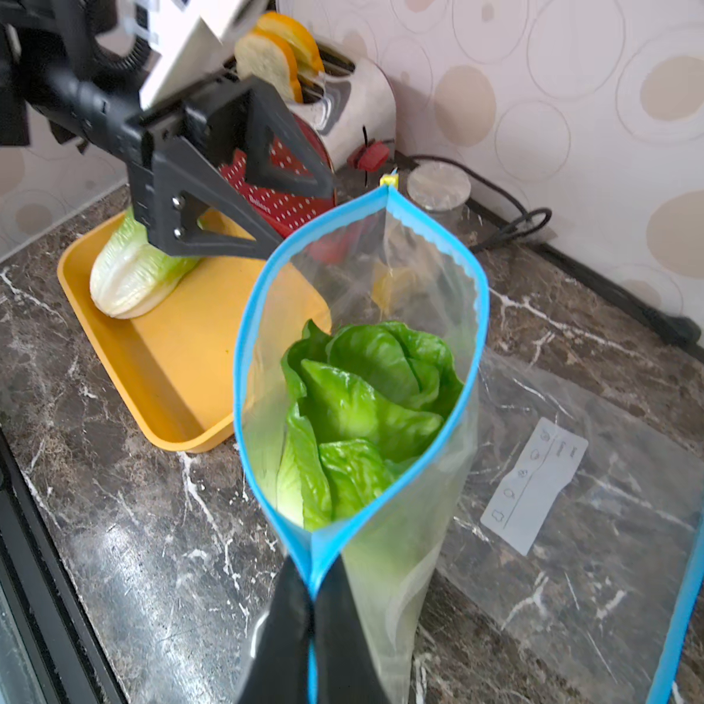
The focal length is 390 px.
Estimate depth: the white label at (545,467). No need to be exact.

44 cm

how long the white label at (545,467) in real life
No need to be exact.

14 cm

